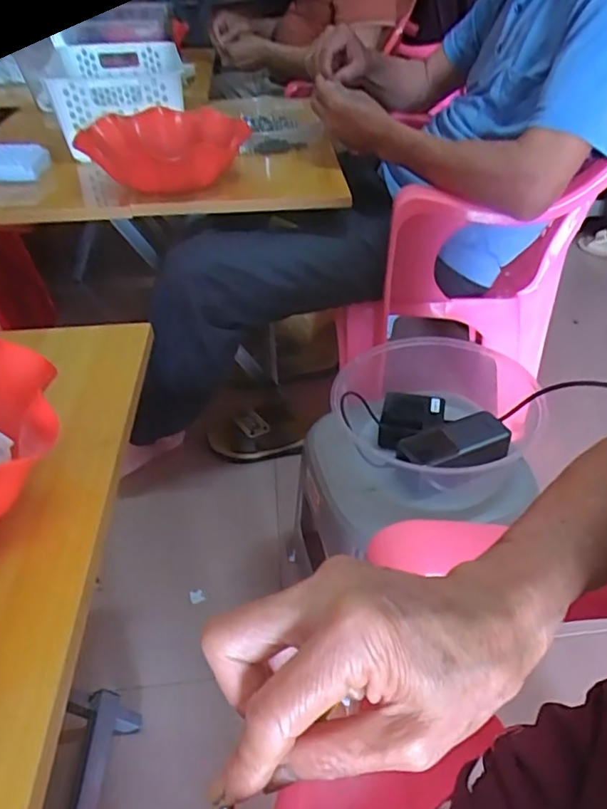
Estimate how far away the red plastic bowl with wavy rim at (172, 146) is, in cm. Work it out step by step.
Opposite edges: (73, 139), (247, 139)
Real span ~ 24.2 cm
Apparent span = 247 - 73 = 174 px
Focal length ~ 570 px
Depth = focal length * real span / apparent span = 570 * 24.2 / 174 = 79.3 cm
